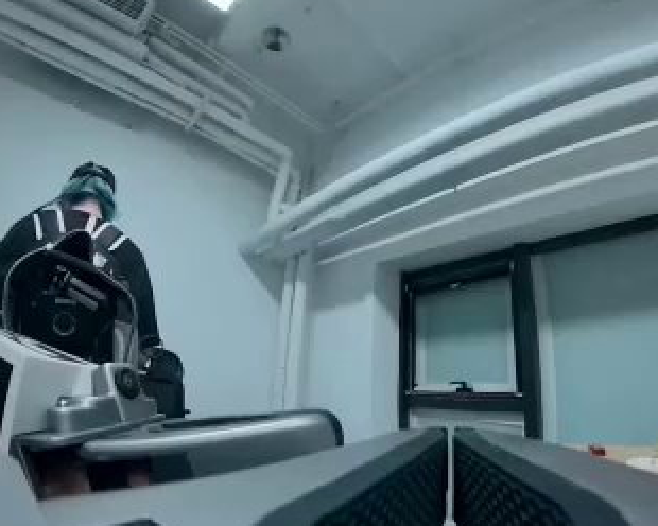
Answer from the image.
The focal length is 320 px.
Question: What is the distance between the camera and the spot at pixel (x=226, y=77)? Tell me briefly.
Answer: From the viewpoint of this photo, the spot at pixel (x=226, y=77) is 2489 mm away.

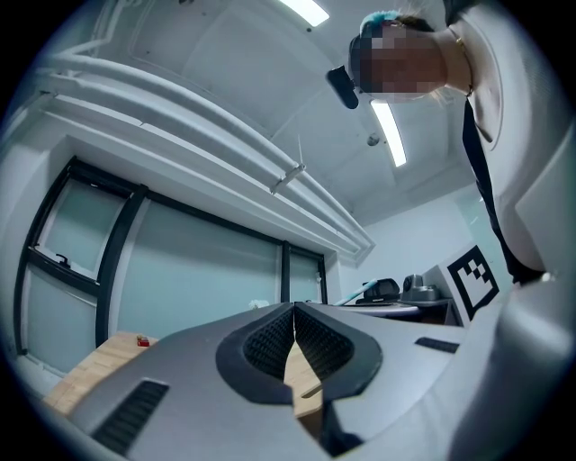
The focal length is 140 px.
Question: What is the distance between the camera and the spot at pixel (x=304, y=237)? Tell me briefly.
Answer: From the viewpoint of this photo, the spot at pixel (x=304, y=237) is 1717 mm away.

